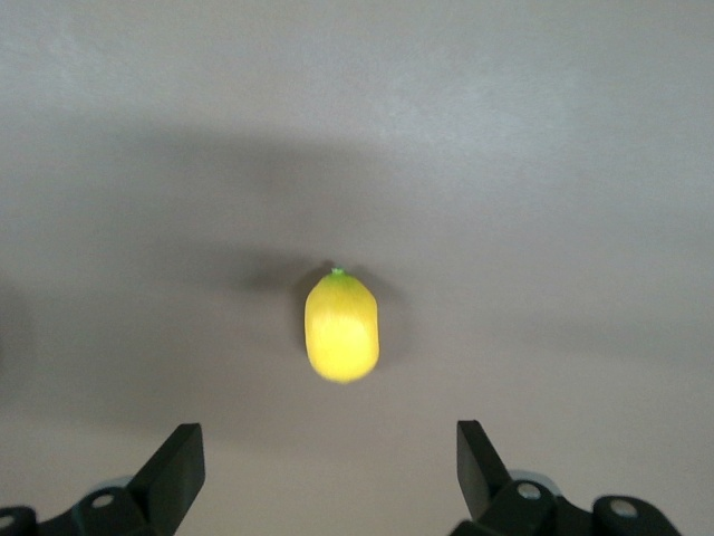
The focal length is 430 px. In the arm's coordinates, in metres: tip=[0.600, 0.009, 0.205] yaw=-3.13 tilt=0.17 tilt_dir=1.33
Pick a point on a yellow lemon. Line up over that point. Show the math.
Yellow lemon: at (340, 307)
Going straight down, the gripper lands at: (351, 293)
Offset right in the image ≈ -0.007 m
Offset up in the image ≈ -0.007 m
Image right, in the arm's axes = (cos(yaw), sin(yaw)) = (cos(-3.13), sin(-3.13)) = (-1.000, -0.012)
Image up, in the arm's axes = (-sin(yaw), cos(yaw)) = (0.012, -1.000)
Move = offset right · image right + offset up · image up = -0.007 · (-1.000, -0.012) + (-0.007) · (0.012, -1.000) = (0.007, 0.007) m
Goal = tip + move = (0.600, 0.009) + (0.007, 0.007) = (0.607, 0.016) m
Distance to move = √(0.007² + 0.007²) = 0.010 m
Already lined up (within 0.02 m)? 0.010 < 0.02, so yes
